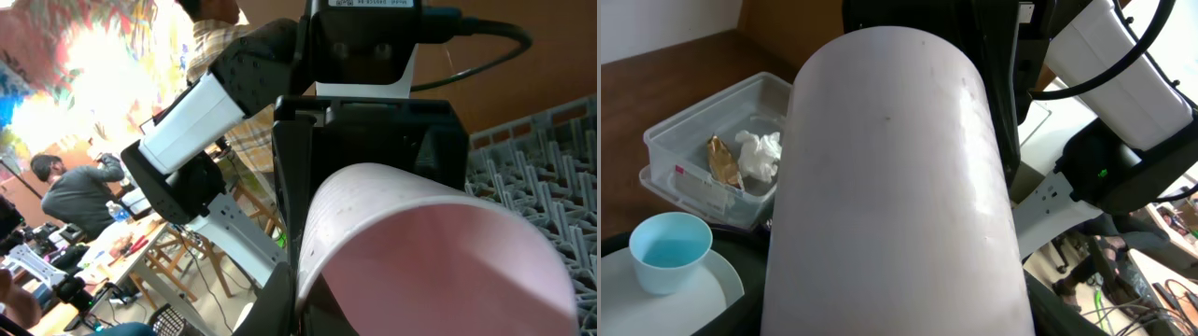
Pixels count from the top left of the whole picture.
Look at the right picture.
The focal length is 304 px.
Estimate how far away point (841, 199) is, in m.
0.070
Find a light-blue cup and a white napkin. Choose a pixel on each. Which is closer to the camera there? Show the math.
Light-blue cup: pixel (669, 251), depth: about 37.7 cm
White napkin: pixel (761, 153), depth: about 54.2 cm
Comparison: 37.7 < 54.2
Closer: light-blue cup
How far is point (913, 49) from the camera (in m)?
0.092
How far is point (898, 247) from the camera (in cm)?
6.4
